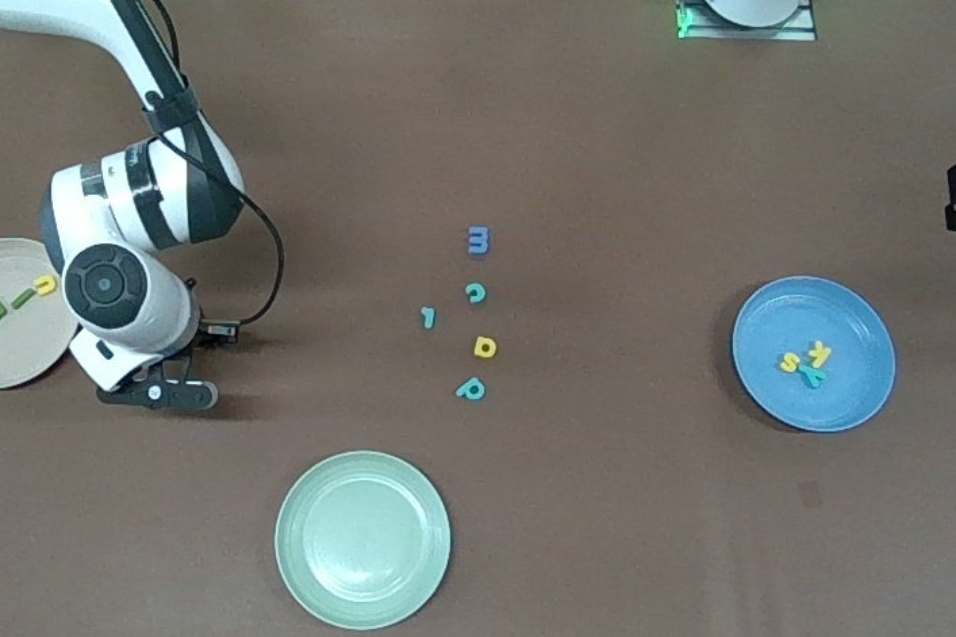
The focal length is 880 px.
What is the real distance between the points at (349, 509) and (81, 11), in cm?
60.6
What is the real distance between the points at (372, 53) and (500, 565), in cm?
70.8
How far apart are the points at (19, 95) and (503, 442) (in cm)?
81.6
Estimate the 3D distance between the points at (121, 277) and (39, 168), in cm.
54.4
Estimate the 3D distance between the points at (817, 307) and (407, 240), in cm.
52.7
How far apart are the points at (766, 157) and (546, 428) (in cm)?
48.6
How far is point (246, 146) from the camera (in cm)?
120.2
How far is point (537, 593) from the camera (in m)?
1.01
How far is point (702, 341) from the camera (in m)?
1.11
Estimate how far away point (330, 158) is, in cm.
119.5
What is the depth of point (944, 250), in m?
1.15
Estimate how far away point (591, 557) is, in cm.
102.5
